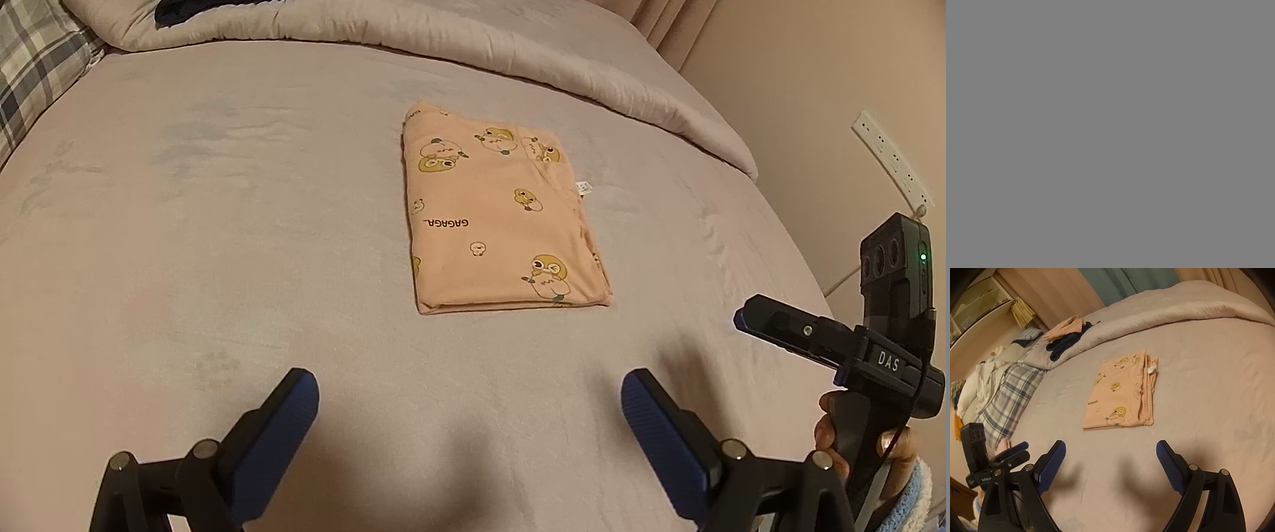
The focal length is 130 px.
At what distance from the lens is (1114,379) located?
1.017ft

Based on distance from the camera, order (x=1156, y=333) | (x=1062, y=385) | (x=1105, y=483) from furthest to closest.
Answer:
(x=1062, y=385) → (x=1156, y=333) → (x=1105, y=483)

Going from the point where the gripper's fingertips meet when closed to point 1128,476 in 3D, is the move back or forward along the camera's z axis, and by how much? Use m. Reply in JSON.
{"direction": "forward", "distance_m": 0.061}

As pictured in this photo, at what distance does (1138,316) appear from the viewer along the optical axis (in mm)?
426

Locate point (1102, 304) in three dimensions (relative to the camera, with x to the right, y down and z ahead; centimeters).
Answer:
(-9.7, -107.9, 97.9)

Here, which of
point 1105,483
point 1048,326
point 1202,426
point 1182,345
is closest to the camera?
point 1202,426

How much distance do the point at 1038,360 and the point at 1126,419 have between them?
2.859 ft

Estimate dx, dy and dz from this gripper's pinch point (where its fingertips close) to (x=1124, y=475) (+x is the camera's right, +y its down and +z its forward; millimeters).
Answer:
(21, 81, 65)

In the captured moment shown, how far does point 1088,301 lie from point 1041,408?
3.929ft

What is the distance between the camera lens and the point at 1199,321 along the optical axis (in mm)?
316

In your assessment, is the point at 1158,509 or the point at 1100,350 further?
the point at 1100,350

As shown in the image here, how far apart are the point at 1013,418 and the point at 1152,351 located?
835mm

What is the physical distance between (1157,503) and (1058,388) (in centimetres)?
57.3

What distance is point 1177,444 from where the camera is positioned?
0.181 meters

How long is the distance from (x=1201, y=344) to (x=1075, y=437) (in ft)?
1.465

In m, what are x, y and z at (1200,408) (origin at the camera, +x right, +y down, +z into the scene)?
(0.162, 0.002, 0.189)

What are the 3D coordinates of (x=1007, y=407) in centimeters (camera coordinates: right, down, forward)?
(-67.1, -0.3, 59.8)

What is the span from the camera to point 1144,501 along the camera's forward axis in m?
0.152

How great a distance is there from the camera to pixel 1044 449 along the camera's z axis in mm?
352

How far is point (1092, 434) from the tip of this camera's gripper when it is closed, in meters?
0.163

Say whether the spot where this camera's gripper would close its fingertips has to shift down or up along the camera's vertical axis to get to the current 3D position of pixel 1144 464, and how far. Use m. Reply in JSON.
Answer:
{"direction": "down", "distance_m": 0.058}

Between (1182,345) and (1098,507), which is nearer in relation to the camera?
(1098,507)

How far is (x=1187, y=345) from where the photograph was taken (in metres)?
0.288

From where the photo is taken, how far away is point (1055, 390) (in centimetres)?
56.6

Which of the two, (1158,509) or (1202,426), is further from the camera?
(1202,426)

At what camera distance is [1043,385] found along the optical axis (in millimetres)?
734

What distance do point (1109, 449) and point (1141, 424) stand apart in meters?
0.081
